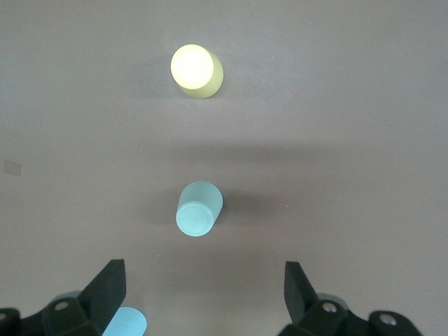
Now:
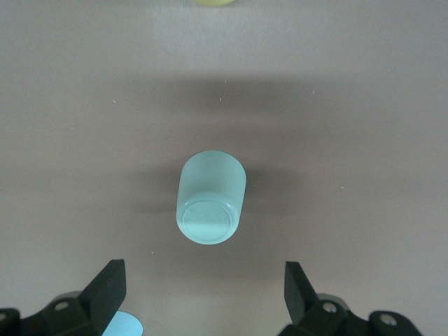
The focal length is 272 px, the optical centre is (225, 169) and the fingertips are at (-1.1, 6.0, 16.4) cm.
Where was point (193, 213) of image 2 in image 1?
[185, 214]
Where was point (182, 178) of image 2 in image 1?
[180, 197]
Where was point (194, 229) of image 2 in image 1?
[186, 225]
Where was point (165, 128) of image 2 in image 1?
[170, 167]
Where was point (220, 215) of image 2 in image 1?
[202, 216]
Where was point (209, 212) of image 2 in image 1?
[196, 214]
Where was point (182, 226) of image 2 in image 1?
[179, 223]
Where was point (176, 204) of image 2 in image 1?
[176, 213]
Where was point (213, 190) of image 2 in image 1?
[199, 200]
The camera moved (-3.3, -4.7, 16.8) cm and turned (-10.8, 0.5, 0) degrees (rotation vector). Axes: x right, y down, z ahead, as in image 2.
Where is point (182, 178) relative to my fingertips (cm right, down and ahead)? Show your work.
Same point in image 1: (180, 197)
Lens distortion: small
Corrected for the turn = (180, 197) rotated by (10.8, -0.5, 0) degrees = (178, 146)
Disparity in y = 146 - 178 = -32 px
Pixels from centre = 146 - 169 = -23 px
Depth = (focal length * move down - pixels from centre * move ahead) / disparity = (272 * (-4.7) - (-23) * 16.8) / (-32) = (-1278.4 - (-386.4)) / (-32) = -892 / (-32) = 27.9 cm
Right of the camera = (x - centre x) * depth / focal length = (182 - 225) * 27.9 / 272 = -4.4 cm
Down from the camera = (y - centre y) * depth / focal length = (178 - 169) * 27.9 / 272 = 0.9 cm
From the fingertips = (right, down, depth) - fingertips = (-4.4, 0.9, 27.9) - (-1.1, 6.0, 16.4) = (-3.3, -5.1, 11.5) cm
Would the fingertips close on that exact spot? no
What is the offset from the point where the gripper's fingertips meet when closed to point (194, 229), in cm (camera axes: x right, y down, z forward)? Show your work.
Same point in image 1: (186, 225)
Lens distortion: small
Corrected for the turn = (186, 225) rotated by (10.8, -0.5, 0) degrees = (184, 173)
Disparity in y = 173 - 229 = -56 px
Pixels from centre = 173 - 169 = 4 px
Depth = (focal length * move down - pixels from centre * move ahead) / disparity = (272 * (-4.7) - 4 * 16.8) / (-56) = (-1278.4 - 67.2) / (-56) = -1345.6 / (-56) = 24.0 cm
Right of the camera = (x - centre x) * depth / focal length = (194 - 225) * 24.0 / 272 = -2.7 cm
Down from the camera = (y - centre y) * depth / focal length = (229 - 169) * 24.0 / 272 = 5.3 cm
From the fingertips = (right, down, depth) - fingertips = (-2.7, 5.3, 24.0) - (-1.1, 6.0, 16.4) = (-1.6, -0.7, 7.6) cm
Would the fingertips close on that exact spot? no
